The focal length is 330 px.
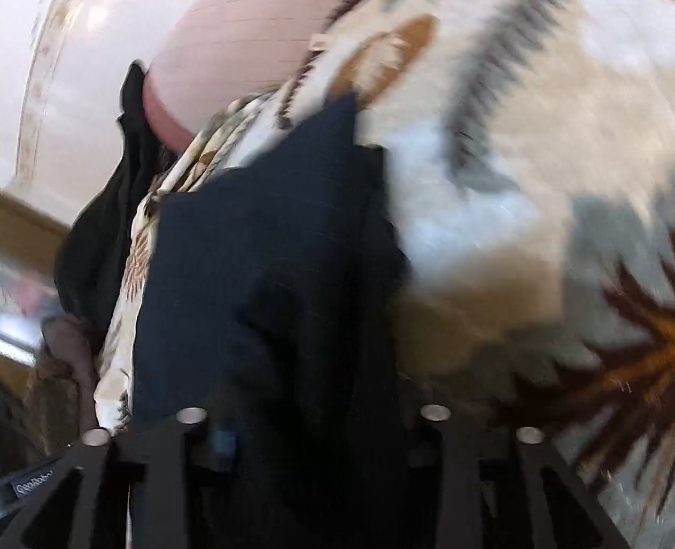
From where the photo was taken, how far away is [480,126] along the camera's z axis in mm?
143

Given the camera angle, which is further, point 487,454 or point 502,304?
point 502,304

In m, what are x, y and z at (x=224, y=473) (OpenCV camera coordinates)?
(-0.027, 0.049, 0.067)

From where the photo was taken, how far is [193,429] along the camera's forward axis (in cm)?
7.4

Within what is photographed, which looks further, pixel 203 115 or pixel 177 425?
pixel 203 115

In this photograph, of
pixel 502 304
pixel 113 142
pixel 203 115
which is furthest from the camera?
pixel 113 142

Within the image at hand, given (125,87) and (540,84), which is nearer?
(540,84)

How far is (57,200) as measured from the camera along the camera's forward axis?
2.946ft

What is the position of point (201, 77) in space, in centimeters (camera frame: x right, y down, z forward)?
(-20.3, -30.3, 40.9)

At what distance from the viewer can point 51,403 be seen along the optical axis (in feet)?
1.108

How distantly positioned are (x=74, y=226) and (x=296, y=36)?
0.627 m

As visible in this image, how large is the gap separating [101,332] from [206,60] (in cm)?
52.5

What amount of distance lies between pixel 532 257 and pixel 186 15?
56.5 centimetres

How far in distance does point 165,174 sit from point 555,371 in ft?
1.853

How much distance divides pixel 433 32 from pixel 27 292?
51.53 inches

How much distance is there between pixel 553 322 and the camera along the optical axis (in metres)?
0.092

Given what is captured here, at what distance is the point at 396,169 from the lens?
0.570ft

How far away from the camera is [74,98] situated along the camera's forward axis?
0.598m

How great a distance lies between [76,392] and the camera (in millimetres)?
370

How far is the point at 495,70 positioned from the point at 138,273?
533 millimetres

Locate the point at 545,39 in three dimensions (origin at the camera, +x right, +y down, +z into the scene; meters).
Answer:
(0.122, -0.130, 0.122)

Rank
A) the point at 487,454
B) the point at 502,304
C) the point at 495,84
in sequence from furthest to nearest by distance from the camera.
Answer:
the point at 495,84
the point at 502,304
the point at 487,454

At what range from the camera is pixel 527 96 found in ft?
0.414
